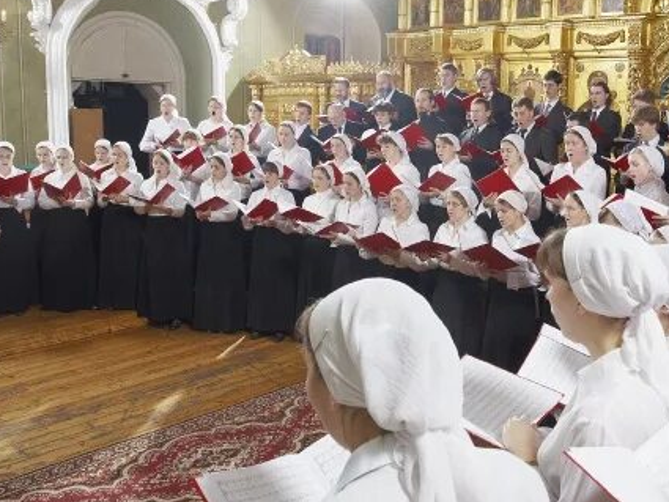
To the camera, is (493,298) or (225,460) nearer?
(225,460)

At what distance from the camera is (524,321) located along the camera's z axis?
597 centimetres

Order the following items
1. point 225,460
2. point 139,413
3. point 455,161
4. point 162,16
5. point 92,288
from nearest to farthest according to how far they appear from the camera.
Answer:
1. point 225,460
2. point 139,413
3. point 455,161
4. point 92,288
5. point 162,16

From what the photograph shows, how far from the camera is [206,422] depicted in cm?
587

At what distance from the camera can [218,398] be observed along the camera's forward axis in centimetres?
639

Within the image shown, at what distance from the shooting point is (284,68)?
13657mm

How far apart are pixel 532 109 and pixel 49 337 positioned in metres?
5.67

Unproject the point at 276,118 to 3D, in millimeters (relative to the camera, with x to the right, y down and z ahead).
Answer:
(-987, -2329, 13986)

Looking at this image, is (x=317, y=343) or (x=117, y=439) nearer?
(x=317, y=343)

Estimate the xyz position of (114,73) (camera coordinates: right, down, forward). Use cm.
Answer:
(-375, -307, 1401)

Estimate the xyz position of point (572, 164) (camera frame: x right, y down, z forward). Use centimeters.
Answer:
(219, -80, 703)

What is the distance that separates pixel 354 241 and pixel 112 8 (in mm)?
8672

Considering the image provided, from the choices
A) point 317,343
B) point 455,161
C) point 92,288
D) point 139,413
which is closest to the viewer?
point 317,343

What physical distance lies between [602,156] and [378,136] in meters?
2.40

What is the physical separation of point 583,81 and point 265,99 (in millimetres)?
5535

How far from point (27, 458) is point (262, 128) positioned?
599cm

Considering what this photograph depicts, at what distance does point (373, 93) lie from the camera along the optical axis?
503 inches

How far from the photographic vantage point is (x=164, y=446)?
545cm

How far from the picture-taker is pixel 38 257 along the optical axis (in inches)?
352

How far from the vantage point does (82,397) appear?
21.3 feet

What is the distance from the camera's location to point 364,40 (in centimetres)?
1698

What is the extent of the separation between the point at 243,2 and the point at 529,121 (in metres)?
7.27

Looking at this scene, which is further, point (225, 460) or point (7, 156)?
point (7, 156)
